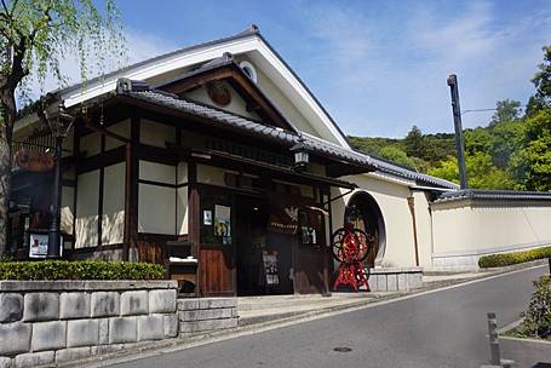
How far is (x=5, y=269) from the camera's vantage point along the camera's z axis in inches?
286

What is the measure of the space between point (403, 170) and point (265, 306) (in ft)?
46.9

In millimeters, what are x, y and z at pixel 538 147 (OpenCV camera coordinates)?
(13779, -1950, 28437)

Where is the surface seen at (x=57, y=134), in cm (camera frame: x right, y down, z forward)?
(-405, -91, 958)

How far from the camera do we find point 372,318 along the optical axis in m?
10.7

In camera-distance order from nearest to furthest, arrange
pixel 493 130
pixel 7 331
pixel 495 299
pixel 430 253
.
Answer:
1. pixel 7 331
2. pixel 495 299
3. pixel 430 253
4. pixel 493 130

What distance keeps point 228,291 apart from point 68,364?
16.8 feet

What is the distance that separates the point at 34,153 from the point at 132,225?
2438 mm

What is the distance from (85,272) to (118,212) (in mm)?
3308

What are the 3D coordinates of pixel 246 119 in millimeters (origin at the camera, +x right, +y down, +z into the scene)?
(-782, -1736, 14055)

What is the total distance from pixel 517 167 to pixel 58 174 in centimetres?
2786

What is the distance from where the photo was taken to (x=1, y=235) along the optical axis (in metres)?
8.42

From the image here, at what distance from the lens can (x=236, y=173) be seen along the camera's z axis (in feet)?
43.4

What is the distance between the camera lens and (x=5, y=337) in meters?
6.88

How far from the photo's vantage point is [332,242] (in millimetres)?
16998

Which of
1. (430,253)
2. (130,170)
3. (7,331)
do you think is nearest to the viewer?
(7,331)

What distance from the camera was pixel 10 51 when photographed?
8.68 metres

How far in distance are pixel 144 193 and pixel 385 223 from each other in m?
12.4

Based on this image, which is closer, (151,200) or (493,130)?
(151,200)

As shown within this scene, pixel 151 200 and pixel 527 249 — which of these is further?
pixel 527 249

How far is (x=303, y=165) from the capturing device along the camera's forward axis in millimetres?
13663

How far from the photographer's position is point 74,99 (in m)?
10.1

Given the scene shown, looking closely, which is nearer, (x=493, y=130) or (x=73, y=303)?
(x=73, y=303)
